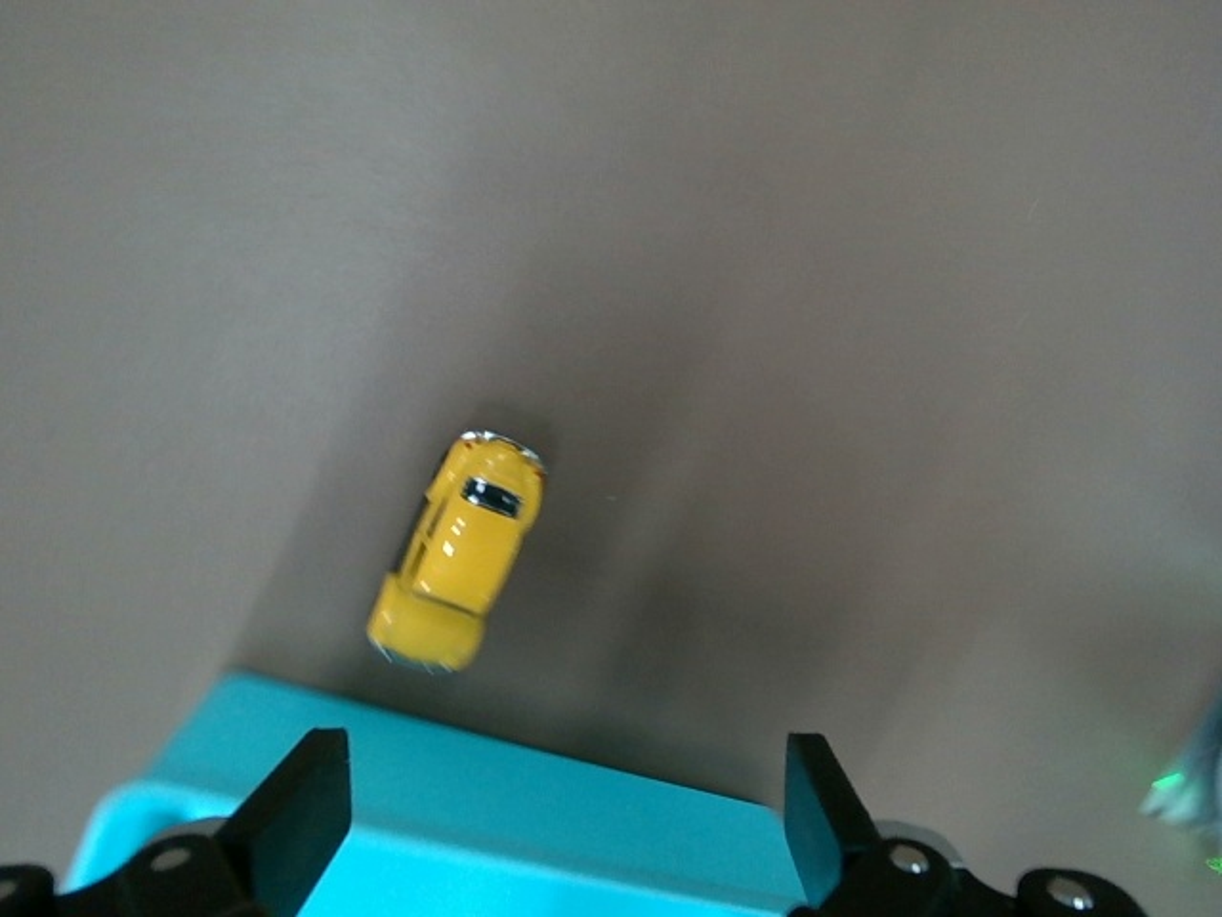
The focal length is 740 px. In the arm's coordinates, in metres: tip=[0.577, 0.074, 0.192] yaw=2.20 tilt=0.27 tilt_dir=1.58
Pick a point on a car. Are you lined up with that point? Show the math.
Car: at (482, 501)
Spot straight below the gripper: (513, 542)
Gap right in the picture ≈ -0.011 m
Gap up in the picture ≈ 0.018 m
Picture right, in the arm's axes = (cos(yaw), sin(yaw)) = (cos(2.20), sin(2.20)) = (-0.589, 0.808)
Picture up, in the arm's axes = (-sin(yaw), cos(yaw)) = (-0.808, -0.589)
Move = gap right × picture right + gap up × picture up = -0.011 × (-0.589, 0.808) + 0.018 × (-0.808, -0.589) = (-0.008, -0.019) m
Goal = tip + move = (0.577, 0.074) + (-0.008, -0.019) = (0.569, 0.055) m
Distance to move = √((-0.008)² + (-0.019)²) = 0.021 m
Lined up (within 0.02 m)? 0.021 ≥ 0.02, so no
